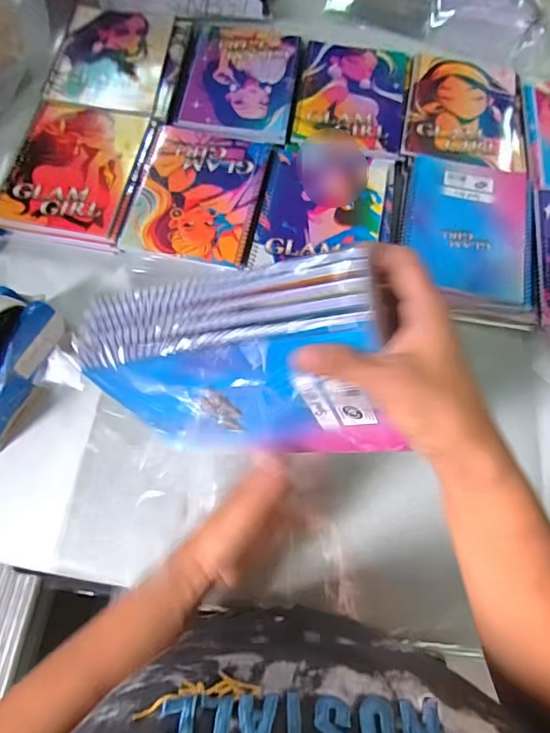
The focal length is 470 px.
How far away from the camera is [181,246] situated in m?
0.570

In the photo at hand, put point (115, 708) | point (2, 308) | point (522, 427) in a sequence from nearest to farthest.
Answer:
point (115, 708) → point (2, 308) → point (522, 427)

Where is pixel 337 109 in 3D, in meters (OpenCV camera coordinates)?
(0.087, -0.357, 0.659)

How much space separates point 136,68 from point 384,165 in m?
0.382

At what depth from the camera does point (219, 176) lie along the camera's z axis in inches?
24.15

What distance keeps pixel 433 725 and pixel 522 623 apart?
0.075 m

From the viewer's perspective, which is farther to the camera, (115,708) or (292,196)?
(292,196)

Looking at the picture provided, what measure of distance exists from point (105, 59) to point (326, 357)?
0.667 m

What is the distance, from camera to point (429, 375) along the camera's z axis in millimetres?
246

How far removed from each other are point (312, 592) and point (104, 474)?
24.5 centimetres

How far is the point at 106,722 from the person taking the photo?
0.235 m

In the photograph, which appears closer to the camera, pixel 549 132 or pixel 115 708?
pixel 115 708

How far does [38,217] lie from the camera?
580 mm

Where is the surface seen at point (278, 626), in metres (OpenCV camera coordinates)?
(0.003, 0.179, 0.327)

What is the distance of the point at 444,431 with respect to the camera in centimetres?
24.5

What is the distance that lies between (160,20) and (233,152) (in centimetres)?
27.8

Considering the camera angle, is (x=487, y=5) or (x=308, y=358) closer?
(x=308, y=358)

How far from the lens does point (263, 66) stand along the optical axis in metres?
0.682

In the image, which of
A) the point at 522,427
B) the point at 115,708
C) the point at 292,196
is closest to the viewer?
the point at 115,708

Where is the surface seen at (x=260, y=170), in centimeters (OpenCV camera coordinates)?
(-1.9, -25.3, 61.3)

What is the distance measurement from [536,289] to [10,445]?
0.621 meters

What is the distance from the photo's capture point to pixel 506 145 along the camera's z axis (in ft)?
2.123

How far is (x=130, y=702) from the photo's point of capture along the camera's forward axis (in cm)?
24.2
